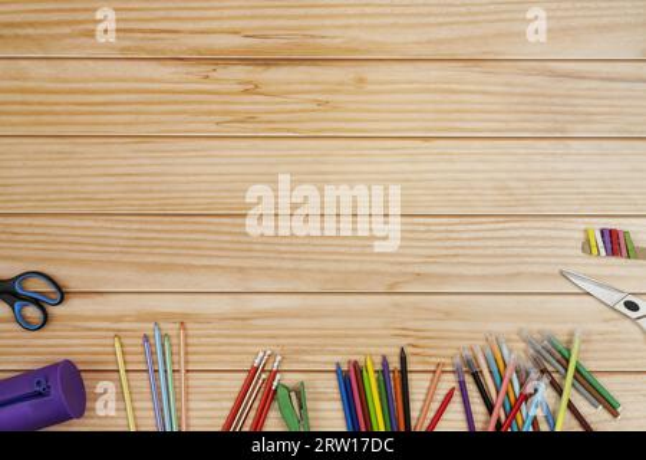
Work out how long the colored pencil near (183,375) is. Tell me briefly.
Answer: Roughly 0.16 m.
How long is the blue pencil near (162,378) physically? Tell me briefly.
Answer: It's about 0.16 m long.
what length is the yellow pencil near (569,381)
Tell me briefly.
Answer: Around 0.15 m, longest side.
